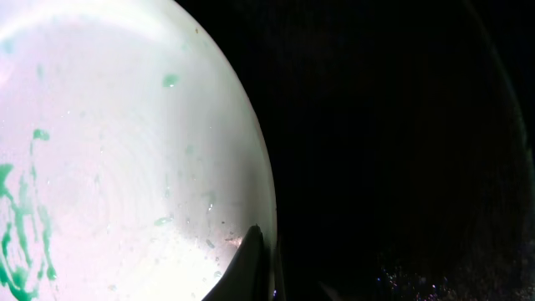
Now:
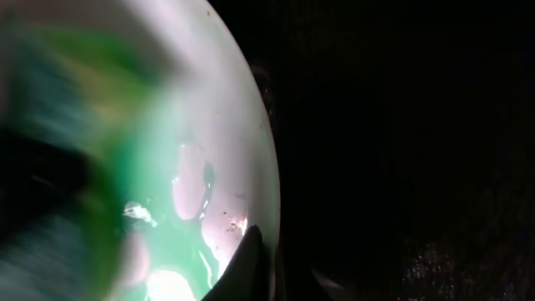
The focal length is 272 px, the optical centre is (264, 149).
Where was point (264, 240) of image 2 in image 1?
on the gripper
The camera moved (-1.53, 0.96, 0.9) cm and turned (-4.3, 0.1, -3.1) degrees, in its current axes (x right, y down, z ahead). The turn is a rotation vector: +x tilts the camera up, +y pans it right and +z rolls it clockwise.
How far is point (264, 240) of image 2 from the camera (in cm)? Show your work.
In image 1: it moves with the camera, so can't triangulate
Depth: about 9.1 cm
